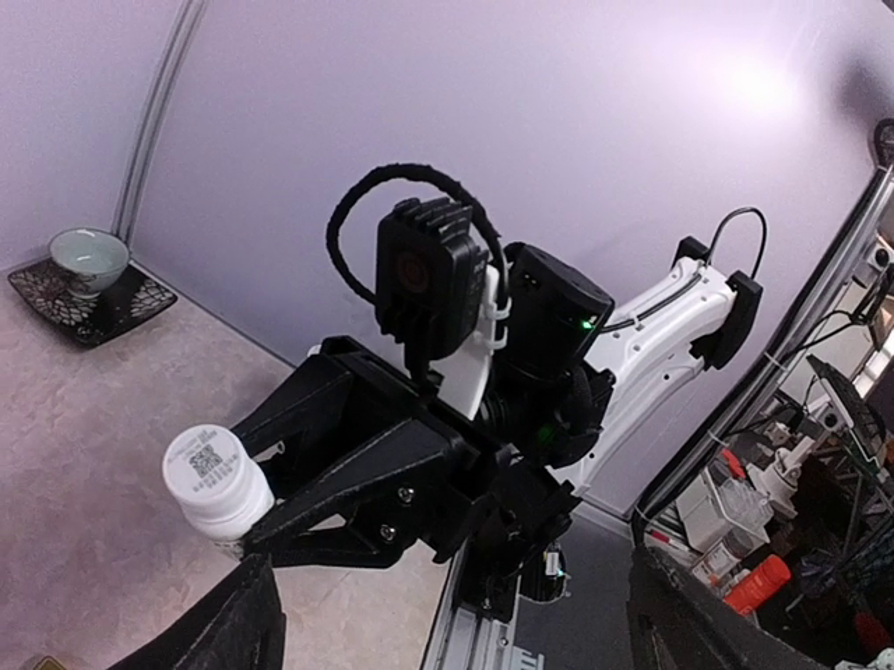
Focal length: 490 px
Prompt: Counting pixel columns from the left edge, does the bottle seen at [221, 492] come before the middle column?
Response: Yes

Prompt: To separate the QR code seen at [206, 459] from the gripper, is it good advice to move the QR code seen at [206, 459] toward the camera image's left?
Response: Yes

